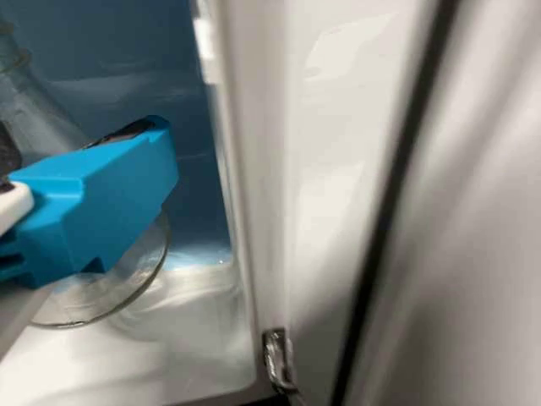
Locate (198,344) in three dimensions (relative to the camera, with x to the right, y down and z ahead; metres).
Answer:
(-0.040, 0.081, 0.214)

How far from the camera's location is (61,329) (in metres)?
0.225

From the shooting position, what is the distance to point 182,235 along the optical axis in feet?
0.892

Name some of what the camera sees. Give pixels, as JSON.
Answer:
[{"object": "flask", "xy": [110, 296]}, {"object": "blue chamber", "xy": [101, 51]}]

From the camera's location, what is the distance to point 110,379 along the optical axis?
203 millimetres

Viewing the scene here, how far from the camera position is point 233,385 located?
0.644ft

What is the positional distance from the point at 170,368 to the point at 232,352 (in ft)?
0.114

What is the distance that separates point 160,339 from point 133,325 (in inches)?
0.82

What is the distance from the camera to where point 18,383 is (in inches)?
7.99

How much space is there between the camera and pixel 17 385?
0.202m

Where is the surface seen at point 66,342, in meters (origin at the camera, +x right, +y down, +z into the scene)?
(-0.118, 0.082, 0.220)

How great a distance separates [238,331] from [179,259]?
0.071 m

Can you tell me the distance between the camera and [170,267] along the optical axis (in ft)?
0.834

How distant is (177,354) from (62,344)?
0.070 m

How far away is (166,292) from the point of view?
0.241 metres
